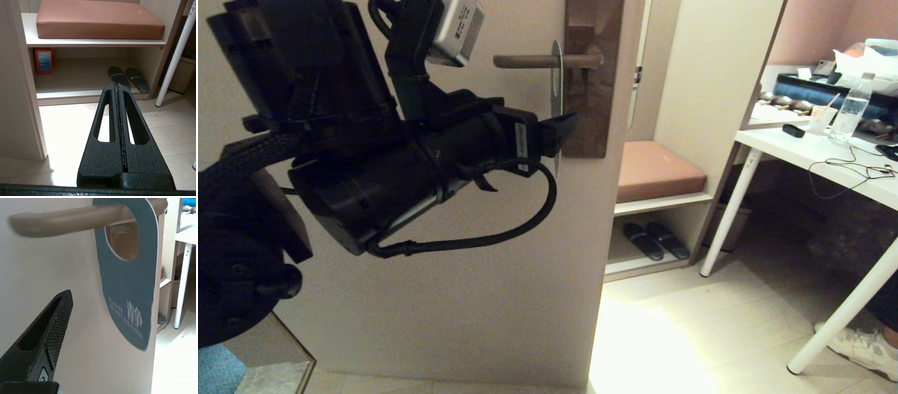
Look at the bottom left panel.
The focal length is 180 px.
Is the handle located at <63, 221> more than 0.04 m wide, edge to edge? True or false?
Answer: false
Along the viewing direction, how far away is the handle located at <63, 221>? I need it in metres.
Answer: 0.130 m
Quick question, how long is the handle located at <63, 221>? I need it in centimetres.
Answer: 9.1 cm
